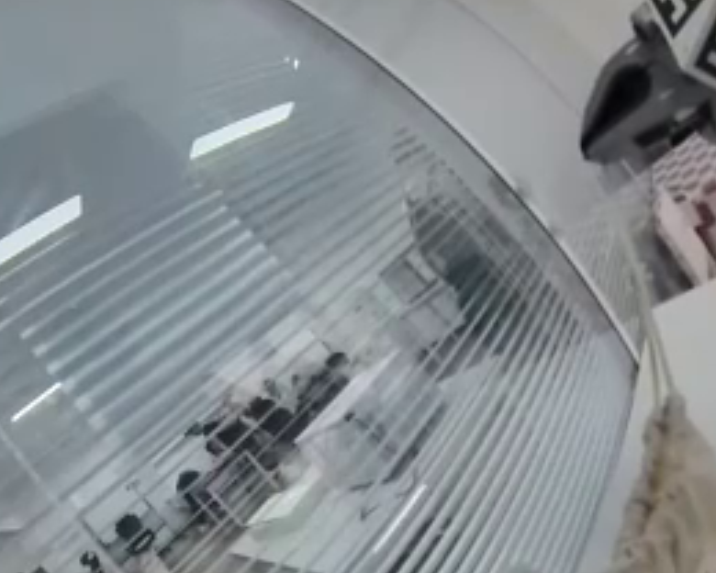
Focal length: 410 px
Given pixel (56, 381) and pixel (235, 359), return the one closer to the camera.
That's pixel (56, 381).
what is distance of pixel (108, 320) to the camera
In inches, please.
Roughly 13.8 inches from the viewpoint.
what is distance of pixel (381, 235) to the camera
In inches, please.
I'd estimate 24.4 inches.
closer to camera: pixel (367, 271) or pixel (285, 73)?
Pixel (367, 271) is closest.
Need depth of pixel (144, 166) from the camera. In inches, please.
Estimated at 18.4 inches.
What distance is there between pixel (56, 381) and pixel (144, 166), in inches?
Somewhere around 11.4 inches.
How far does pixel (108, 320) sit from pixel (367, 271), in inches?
The distance is about 13.1 inches.
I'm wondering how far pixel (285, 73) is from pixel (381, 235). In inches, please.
I get 13.2 inches.
